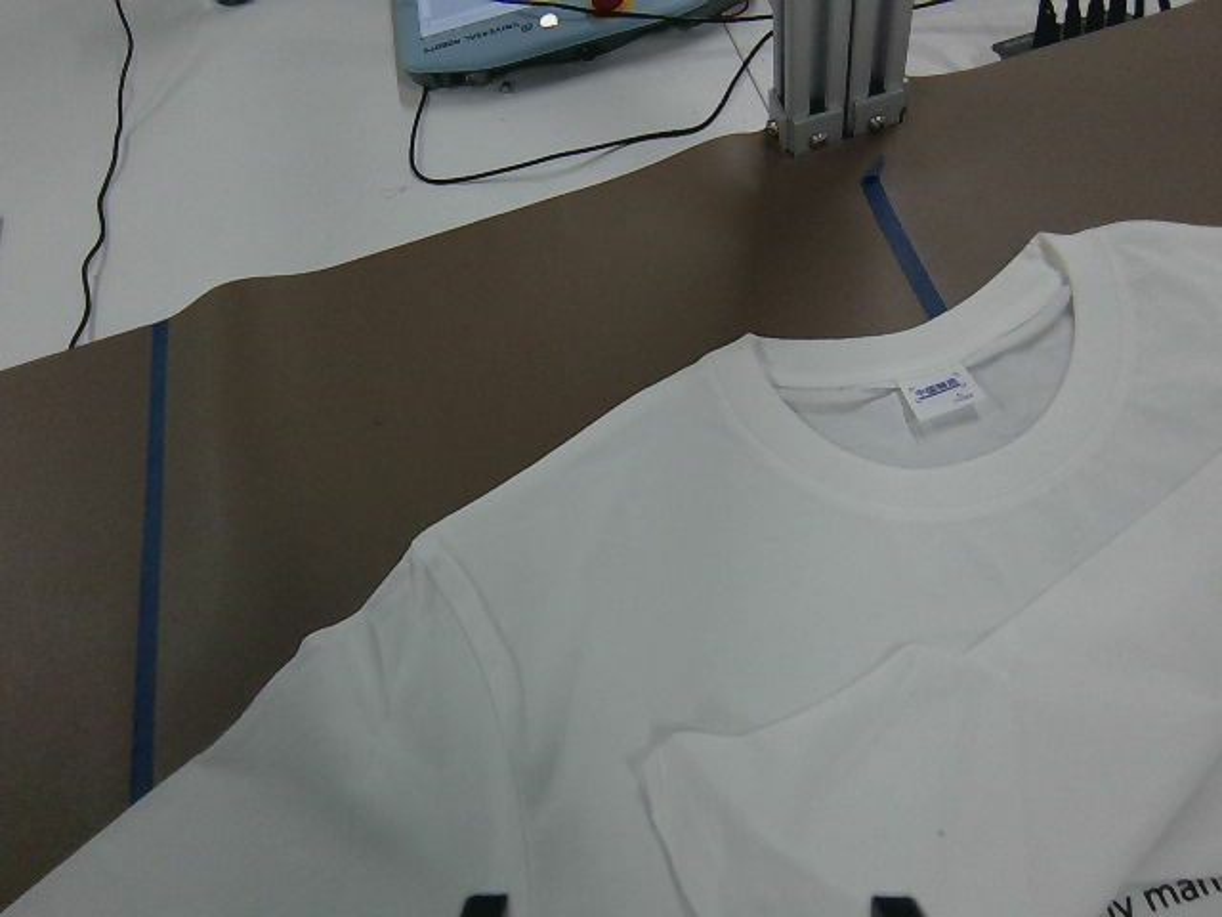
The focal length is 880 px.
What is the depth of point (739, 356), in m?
0.425
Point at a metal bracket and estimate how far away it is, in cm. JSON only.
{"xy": [842, 48], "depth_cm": 42.9}
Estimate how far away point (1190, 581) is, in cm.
33.6
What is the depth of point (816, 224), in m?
0.459
